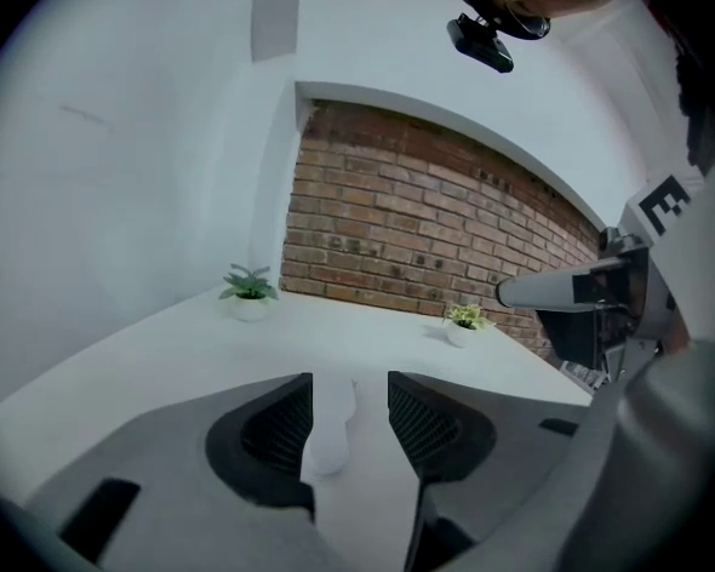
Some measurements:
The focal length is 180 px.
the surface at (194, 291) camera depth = 39.7cm
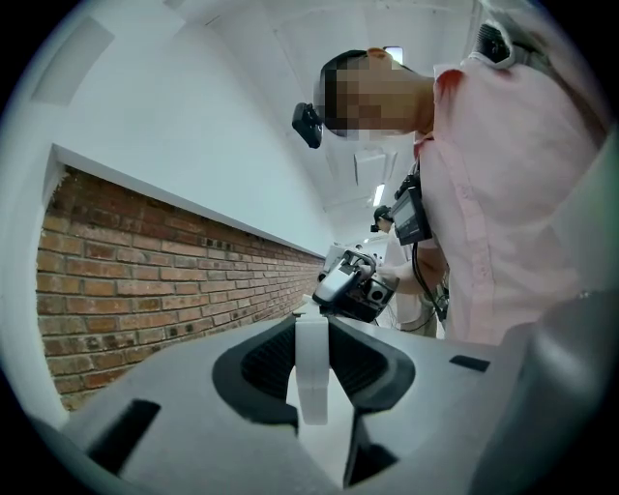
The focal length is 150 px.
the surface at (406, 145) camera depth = 202.2cm
